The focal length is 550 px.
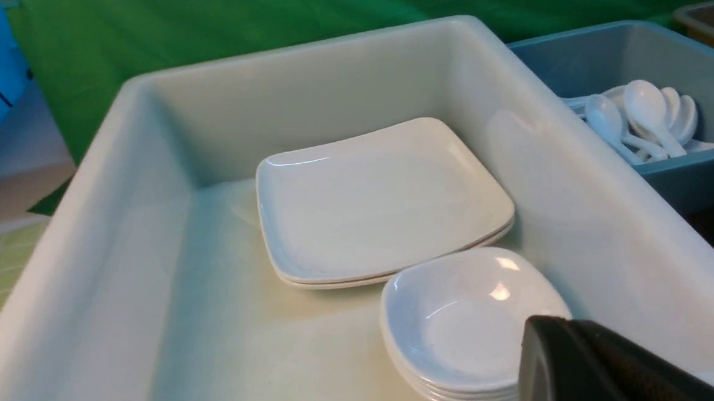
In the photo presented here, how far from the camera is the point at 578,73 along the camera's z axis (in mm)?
707

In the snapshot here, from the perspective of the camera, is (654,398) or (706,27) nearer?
(654,398)

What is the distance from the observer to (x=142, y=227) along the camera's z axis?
19.35 inches

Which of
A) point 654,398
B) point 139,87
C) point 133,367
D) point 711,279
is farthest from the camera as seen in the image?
point 139,87

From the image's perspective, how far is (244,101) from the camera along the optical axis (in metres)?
0.62

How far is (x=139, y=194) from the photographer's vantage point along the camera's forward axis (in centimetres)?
49.9

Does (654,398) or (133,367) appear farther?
(133,367)

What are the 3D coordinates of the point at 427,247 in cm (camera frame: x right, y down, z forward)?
(6.3, 4.3, 49.7)

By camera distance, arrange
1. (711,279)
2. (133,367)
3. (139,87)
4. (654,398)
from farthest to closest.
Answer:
(139,87)
(133,367)
(711,279)
(654,398)

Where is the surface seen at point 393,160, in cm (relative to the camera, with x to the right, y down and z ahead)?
(4.1, -4.5, 62.2)

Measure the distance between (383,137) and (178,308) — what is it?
0.991ft

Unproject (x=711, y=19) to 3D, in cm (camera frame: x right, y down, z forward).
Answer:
(45.5, -23.3, 71.3)

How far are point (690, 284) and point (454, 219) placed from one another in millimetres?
250

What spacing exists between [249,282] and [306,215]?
8.9 centimetres

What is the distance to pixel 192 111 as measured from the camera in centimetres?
61.6

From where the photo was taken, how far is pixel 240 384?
42.8 cm

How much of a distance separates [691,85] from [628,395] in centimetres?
65.4

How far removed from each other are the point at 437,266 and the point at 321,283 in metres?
0.10

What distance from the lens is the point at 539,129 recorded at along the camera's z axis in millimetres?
443

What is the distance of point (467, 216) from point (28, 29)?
1.555ft

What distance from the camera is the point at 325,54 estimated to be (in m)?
0.61

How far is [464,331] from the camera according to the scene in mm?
412

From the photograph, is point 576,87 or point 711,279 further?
point 576,87
